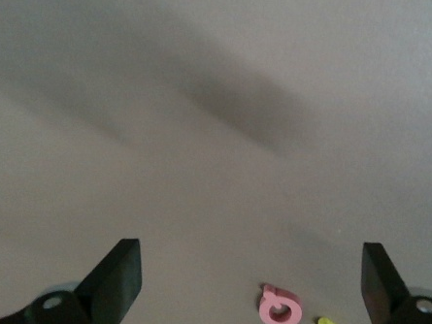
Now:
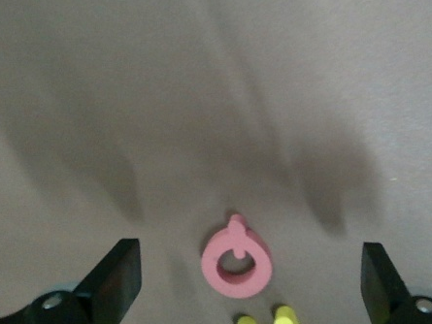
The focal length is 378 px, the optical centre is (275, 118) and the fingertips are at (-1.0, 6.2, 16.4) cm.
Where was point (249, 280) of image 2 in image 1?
[291, 317]
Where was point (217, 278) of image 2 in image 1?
[273, 322]
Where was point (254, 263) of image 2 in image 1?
[289, 308]
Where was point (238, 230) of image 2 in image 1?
[269, 294]
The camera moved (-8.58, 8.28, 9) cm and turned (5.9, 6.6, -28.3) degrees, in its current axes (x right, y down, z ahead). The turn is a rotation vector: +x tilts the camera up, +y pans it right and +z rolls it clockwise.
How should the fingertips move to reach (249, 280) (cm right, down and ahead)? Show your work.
Match in image 1: (291, 317)
Lens distortion: small
With the camera's turn undone = (291, 317) rotated by (-5.9, -6.6, 28.3) degrees = (135, 343)
Shift in x = 135 - 249 = -114 px
Pixels from centre = 135 - 275 = -140 px
Depth = (focal length * move right - pixels from centre * move ahead) / shift = (378 * (-8.58) - (-140) * 9) / (-114) = (-3243.24 - (-1260)) / (-114) = -1983.24 / (-114) = 17.4 cm
Right of the camera = (x - centre x) * depth / focal length = (249 - 275) * 17.4 / 378 = -1.2 cm
Down from the camera = (y - centre y) * depth / focal length = (280 - 118) * 17.4 / 378 = 7.5 cm
From the fingertips = (right, down, depth) - fingertips = (-1.2, 7.5, 17.4) - (-1.0, 6.2, 16.4) = (-0.2, 1.3, 1.0) cm
Would closing now pinch that exact spot? maybe
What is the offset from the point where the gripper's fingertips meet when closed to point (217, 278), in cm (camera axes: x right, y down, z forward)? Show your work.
Match in image 1: (273, 322)
Lens distortion: small
With the camera's turn undone = (273, 322) rotated by (-5.9, -6.6, 28.3) degrees = (114, 340)
Shift in x = 114 - 217 = -103 px
Pixels from centre = 114 - 275 = -161 px
Depth = (focal length * move right - pixels from centre * move ahead) / shift = (378 * (-8.58) - (-161) * 9) / (-103) = (-3243.24 - (-1449)) / (-103) = -1794.24 / (-103) = 17.4 cm
Right of the camera = (x - centre x) * depth / focal length = (217 - 275) * 17.4 / 378 = -2.7 cm
Down from the camera = (y - centre y) * depth / focal length = (278 - 118) * 17.4 / 378 = 7.4 cm
From the fingertips = (right, down, depth) - fingertips = (-2.7, 7.4, 17.4) - (-1.0, 6.2, 16.4) = (-1.7, 1.2, 1.0) cm
Would closing now pinch that exact spot? maybe
